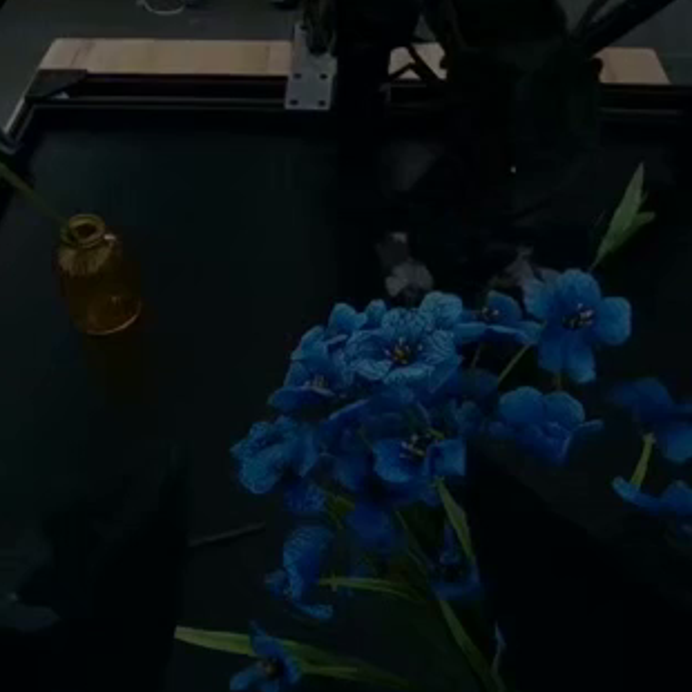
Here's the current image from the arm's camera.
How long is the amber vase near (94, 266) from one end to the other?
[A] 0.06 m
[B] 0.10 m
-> B
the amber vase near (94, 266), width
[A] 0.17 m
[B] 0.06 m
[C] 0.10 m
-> B
